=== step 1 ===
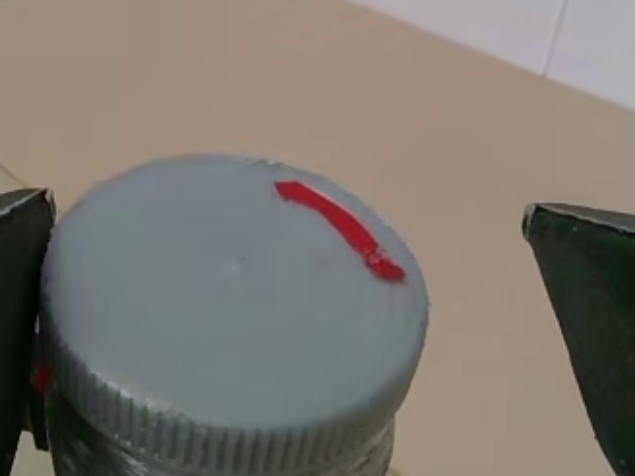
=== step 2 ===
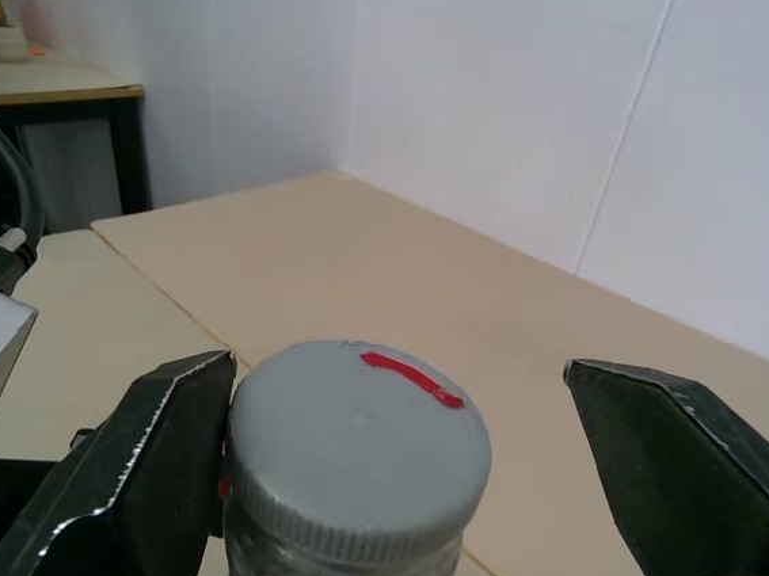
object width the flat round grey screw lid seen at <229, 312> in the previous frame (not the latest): 41mm
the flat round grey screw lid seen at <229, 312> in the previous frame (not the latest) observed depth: 79mm
